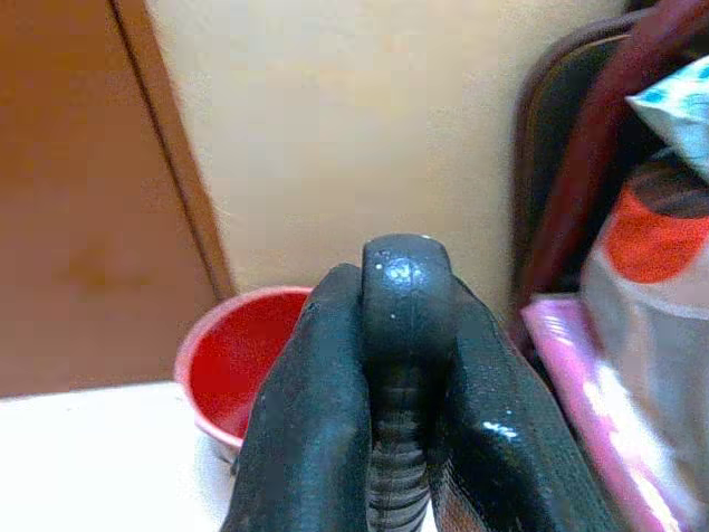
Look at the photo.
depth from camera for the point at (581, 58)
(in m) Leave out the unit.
0.499
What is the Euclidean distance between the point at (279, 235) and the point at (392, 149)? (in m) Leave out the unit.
0.220
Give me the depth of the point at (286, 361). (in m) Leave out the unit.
0.066
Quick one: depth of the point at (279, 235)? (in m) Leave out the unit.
0.700
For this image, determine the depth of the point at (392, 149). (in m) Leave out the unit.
0.608
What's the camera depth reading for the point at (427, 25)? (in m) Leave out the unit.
0.511
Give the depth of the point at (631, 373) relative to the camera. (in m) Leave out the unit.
0.499
